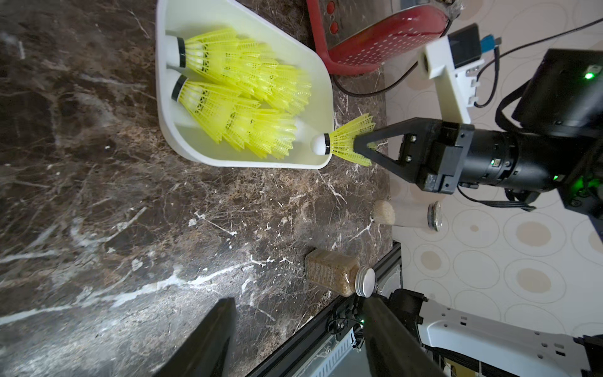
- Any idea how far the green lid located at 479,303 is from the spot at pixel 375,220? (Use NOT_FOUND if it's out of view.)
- NOT_FOUND
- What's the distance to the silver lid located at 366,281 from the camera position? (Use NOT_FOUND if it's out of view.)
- 12.6 in
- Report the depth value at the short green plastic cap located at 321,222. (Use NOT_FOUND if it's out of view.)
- NOT_FOUND
